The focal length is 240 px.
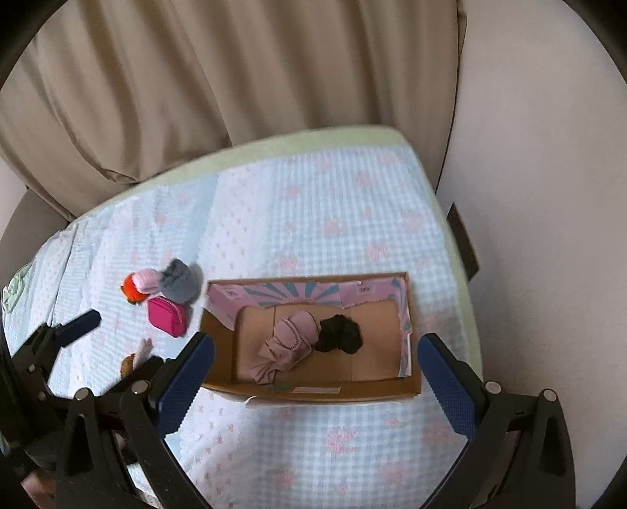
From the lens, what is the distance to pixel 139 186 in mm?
768

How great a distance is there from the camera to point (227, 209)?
58.6 centimetres

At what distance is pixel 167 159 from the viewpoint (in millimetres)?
738

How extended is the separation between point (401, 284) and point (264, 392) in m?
0.249

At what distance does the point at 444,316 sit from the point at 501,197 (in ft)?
1.090

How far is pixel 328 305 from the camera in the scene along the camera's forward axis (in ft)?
1.373

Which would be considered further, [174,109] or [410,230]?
[174,109]

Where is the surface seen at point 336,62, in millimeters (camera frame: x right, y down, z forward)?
(68, -599, 523)

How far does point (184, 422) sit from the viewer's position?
36.2 cm

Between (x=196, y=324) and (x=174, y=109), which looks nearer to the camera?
(x=196, y=324)

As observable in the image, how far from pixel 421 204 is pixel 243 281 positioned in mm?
402

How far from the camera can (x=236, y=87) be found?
1.879 ft

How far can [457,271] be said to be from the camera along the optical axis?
15.93 inches

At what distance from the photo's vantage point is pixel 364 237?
477 millimetres

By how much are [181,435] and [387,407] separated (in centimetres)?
41.1

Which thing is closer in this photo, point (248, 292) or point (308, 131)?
point (248, 292)

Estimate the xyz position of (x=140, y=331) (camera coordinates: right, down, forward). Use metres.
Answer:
(-0.435, 0.167, 0.474)

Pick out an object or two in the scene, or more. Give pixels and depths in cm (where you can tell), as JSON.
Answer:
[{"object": "pale blue checked cover", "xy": [313, 204], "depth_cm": 54.0}, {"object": "open cardboard box", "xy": [220, 329], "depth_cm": 38.6}, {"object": "orange toy", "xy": [129, 292], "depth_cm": 47.4}, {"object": "white wall", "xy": [549, 156]}, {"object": "magenta pouch", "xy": [167, 315], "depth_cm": 42.5}, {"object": "pink knit cloth", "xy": [290, 345], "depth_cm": 37.9}]
